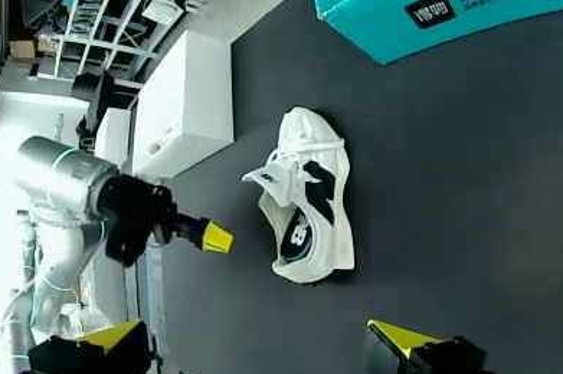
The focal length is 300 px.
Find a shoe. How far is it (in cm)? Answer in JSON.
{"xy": [308, 215], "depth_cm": 41.7}
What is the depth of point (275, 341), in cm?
57.5
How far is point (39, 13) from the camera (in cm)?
215.3
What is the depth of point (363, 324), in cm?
42.5
